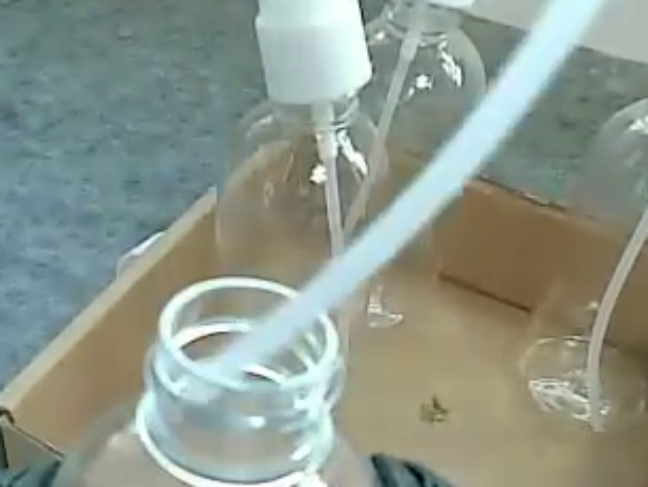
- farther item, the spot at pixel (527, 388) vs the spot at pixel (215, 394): the spot at pixel (527, 388)
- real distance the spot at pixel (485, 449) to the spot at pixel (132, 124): 20 centimetres
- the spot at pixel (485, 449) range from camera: 27 centimetres
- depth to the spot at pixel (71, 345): 23 centimetres
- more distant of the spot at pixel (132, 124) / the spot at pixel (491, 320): the spot at pixel (132, 124)
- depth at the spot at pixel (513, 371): 30 centimetres
